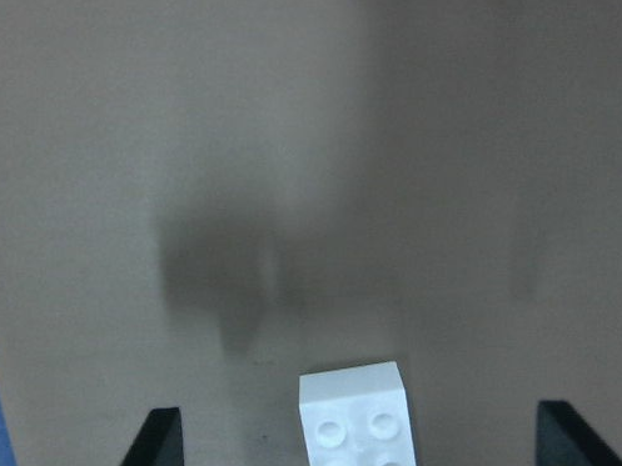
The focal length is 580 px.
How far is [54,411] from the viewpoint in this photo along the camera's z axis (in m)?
0.194

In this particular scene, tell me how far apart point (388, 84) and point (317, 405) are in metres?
0.097

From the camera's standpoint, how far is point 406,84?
170 millimetres

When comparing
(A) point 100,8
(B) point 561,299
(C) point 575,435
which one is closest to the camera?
(C) point 575,435

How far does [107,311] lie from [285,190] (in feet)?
0.228

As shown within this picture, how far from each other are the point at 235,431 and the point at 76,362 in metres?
0.057

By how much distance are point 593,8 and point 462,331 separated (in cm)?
10.5

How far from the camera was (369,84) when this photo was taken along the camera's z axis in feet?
0.558

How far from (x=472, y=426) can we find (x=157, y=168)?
0.133 meters

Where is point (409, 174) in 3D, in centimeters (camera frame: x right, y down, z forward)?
(3.0, -1.8, 17.6)

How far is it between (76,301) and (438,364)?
11.8 cm

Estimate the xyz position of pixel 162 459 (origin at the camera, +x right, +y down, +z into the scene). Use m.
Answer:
(-0.032, 0.049, 0.128)

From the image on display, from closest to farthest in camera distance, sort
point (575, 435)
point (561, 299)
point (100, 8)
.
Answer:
point (575, 435), point (100, 8), point (561, 299)

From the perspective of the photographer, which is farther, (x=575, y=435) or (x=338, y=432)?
(x=338, y=432)

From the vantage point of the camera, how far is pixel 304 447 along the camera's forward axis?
198 millimetres

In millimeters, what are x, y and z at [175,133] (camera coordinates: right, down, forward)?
(-41, -30, 173)

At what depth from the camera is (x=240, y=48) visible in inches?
6.60

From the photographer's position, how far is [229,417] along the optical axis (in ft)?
0.640

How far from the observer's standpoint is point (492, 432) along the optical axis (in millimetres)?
197

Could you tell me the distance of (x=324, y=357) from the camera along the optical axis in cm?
19.0

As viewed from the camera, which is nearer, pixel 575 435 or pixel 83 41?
pixel 575 435

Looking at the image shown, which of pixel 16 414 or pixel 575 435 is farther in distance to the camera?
pixel 16 414

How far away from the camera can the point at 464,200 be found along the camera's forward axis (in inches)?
7.02
